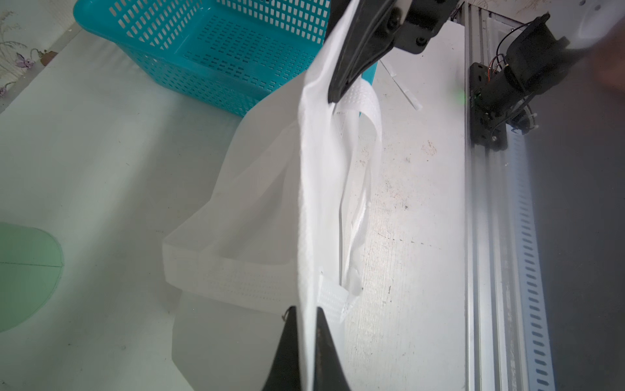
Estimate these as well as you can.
[request] how far left or right do the fingers have to go to be in line with the turquoise perforated basket at (222,50)
(in m) A rough figure will do. Just the number. Use signs: + is right.
[reply] -0.15
[request] Am I supposed to move up or down in my camera frame to point at the turquoise perforated basket at (222,50)?
[reply] up
[request] Along the gripper's forward direction, how far do the fingertips have left to the turquoise perforated basket at (222,50) (m)? A rough figure will do. Just the number.
[reply] 0.40
